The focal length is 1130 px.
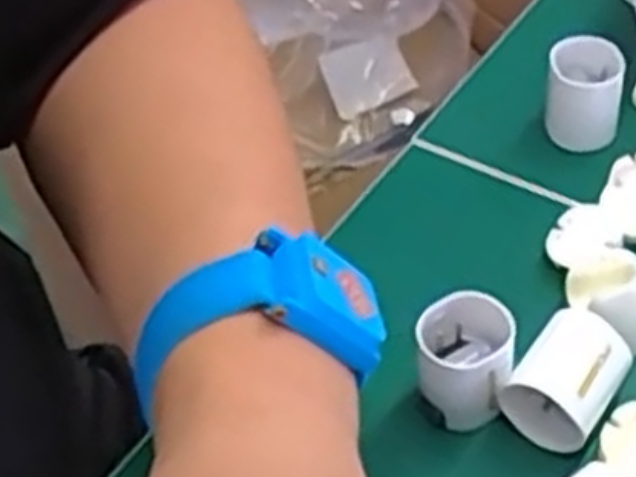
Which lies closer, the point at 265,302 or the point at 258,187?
the point at 265,302

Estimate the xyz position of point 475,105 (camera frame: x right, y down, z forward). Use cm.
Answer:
(6.7, -5.6, 47.3)

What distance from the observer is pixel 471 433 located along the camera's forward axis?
365mm

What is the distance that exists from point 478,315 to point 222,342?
113 millimetres

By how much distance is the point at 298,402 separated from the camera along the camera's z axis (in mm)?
264

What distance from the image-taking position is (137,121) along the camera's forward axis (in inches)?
12.98

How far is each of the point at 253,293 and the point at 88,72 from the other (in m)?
0.102

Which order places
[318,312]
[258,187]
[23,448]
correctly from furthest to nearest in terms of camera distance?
[23,448]
[258,187]
[318,312]

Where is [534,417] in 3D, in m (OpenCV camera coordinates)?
(0.069, 0.058, 0.359)

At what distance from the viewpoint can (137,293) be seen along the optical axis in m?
0.322

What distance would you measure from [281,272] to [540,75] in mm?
220

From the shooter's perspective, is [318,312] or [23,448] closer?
[318,312]

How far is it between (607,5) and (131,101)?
211mm

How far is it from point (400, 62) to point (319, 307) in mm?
771

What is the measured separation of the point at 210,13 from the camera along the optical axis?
36.3 cm

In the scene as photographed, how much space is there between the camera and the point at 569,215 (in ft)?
1.350

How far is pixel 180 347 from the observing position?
0.278 meters

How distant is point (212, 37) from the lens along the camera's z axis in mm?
355

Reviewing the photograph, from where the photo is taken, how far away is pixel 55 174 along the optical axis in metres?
0.363

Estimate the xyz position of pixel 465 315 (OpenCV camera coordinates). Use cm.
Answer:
(4.7, 2.5, 36.1)

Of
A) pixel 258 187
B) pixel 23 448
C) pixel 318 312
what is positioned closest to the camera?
pixel 318 312

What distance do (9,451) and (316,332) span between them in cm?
11.7

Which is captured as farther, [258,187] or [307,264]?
[258,187]
